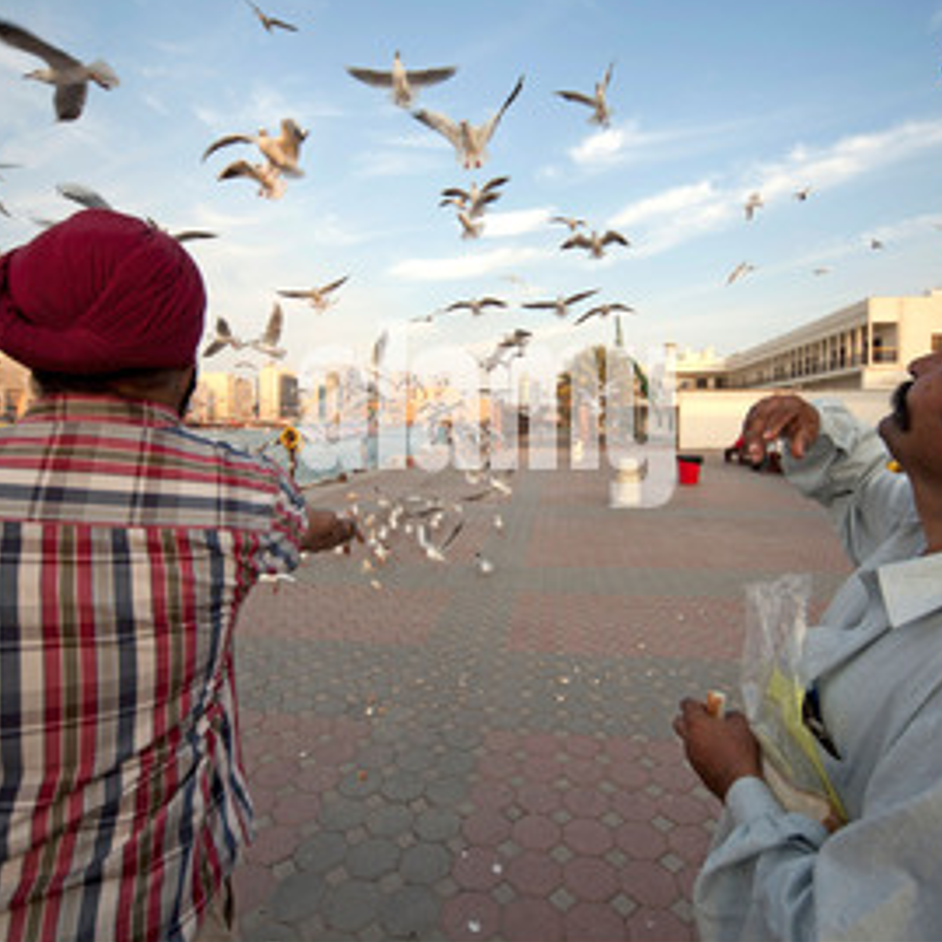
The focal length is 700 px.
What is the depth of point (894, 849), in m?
0.609
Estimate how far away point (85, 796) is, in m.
0.697
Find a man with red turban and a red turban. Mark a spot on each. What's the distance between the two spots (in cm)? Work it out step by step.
Man with red turban: at (50, 625), depth ≈ 66.4 cm
Red turban: at (96, 299), depth ≈ 70.7 cm
Gap in the image plane ≈ 31.9 cm
Depth gap = 70.7 - 66.4 = 4.3 cm
Total distance = √(gap in the image plane² + depth gap²) = √(31.9² + 4.3²) = 32.2 cm
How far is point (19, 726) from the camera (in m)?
0.660
